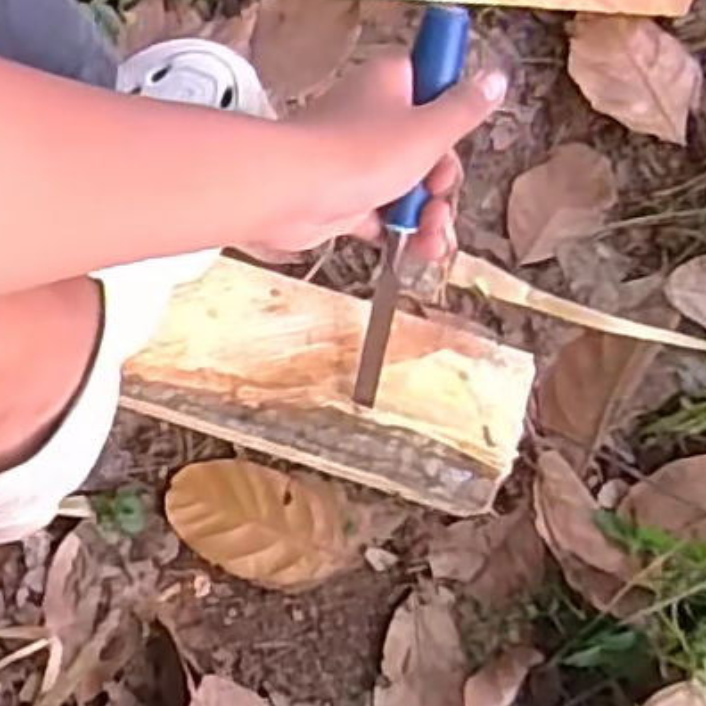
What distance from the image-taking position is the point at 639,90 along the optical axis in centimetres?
67.1

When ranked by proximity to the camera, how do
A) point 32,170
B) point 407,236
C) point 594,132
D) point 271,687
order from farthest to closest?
1. point 594,132
2. point 271,687
3. point 407,236
4. point 32,170

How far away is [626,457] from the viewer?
626mm

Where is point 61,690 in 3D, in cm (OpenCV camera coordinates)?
(-15.7, 18.1, 55.6)

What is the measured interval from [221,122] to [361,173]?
7.2cm

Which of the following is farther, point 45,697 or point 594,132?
point 594,132

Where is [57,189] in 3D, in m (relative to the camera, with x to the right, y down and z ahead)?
(-0.098, -0.054, 0.336)

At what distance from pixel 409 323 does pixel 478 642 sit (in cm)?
18.3

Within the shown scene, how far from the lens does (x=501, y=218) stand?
679 millimetres

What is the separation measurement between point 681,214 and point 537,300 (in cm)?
11.4

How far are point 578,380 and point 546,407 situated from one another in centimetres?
2.4

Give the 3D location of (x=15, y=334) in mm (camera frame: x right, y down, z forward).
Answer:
(-150, -8, 449)

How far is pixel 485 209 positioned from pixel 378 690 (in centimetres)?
30.1

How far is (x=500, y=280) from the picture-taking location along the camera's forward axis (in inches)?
25.64

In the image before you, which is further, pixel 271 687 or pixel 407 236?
pixel 271 687

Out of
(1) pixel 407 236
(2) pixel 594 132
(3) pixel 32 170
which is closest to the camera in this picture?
(3) pixel 32 170

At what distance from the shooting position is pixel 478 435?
564 mm

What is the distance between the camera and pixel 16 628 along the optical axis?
57.5cm

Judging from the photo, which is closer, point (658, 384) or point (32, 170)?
point (32, 170)

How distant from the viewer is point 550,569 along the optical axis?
1.967 feet

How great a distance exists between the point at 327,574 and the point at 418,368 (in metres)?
0.133

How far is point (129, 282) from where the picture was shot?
528mm

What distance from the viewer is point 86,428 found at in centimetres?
53.6
